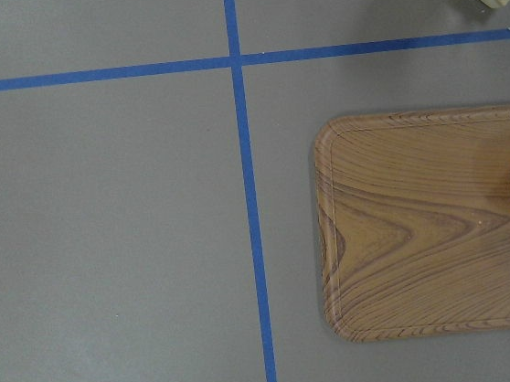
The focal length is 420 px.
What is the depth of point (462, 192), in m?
0.40
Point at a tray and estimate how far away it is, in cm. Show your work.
Position in the image: (430, 251)
Edge pixels: (444, 110), (460, 331)
Apparent size = sqrt((460 - 444)^2 + (331 - 110)^2) = 222 px
True size: about 21.4 cm
Distance from the camera = focal length * true size / apparent size = 420 * 21.4 / 222 = 40.5 cm
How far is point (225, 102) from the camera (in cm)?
40.3
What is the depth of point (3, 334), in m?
0.41
